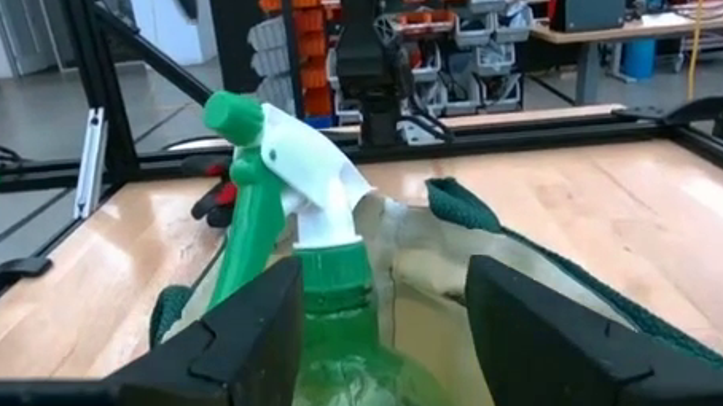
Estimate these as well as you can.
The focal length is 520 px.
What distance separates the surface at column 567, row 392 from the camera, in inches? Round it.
3 inches.
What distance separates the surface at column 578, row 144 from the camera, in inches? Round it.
27 inches.
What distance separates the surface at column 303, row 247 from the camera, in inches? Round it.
7 inches.
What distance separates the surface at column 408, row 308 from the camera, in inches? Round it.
8 inches.
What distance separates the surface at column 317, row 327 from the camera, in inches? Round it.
7 inches.
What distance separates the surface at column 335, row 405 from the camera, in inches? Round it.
7 inches.
